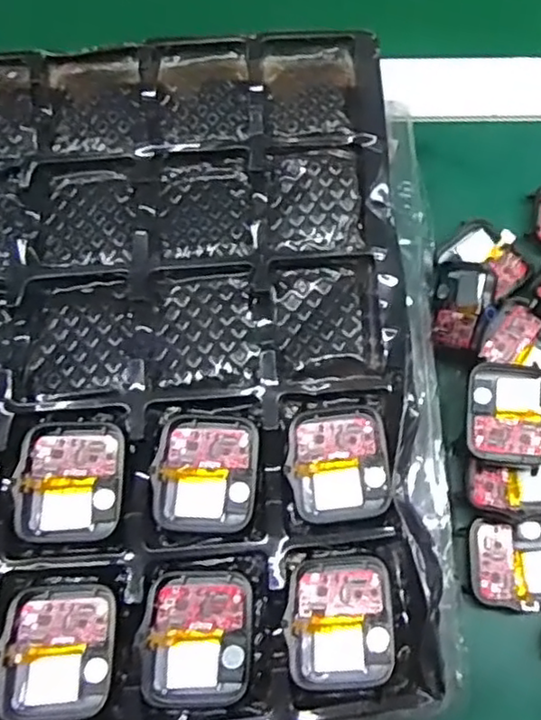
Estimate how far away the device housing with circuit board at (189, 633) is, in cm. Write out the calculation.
Edges: (195, 572), (195, 709)
Actual span ~ 4.7 cm
Apparent span = 709 - 572 = 137 px
Focal length ~ 660 px
Distance = focal length * actual span / apparent span = 660 * 4.7 / 137 = 22.6 cm
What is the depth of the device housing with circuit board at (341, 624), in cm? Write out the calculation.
Edges: (341, 557), (341, 691)
Actual span ~ 4.6 cm
Apparent span = 691 - 557 = 134 px
Distance = focal length * actual span / apparent span = 660 * 4.6 / 134 = 22.7 cm
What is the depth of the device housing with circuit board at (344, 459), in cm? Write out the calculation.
Edges: (336, 409), (336, 523)
Actual span ~ 4.3 cm
Apparent span = 523 - 409 = 114 px
Distance = focal length * actual span / apparent span = 660 * 4.3 / 114 = 24.9 cm
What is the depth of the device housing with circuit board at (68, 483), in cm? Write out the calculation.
Edges: (68, 426), (68, 542)
Actual span ~ 4.2 cm
Apparent span = 542 - 426 = 116 px
Distance = focal length * actual span / apparent span = 660 * 4.2 / 116 = 23.9 cm
